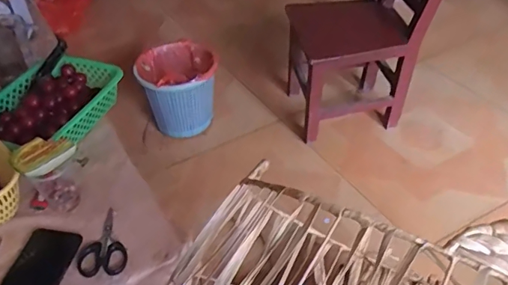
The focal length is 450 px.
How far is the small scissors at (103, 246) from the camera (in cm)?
63.6
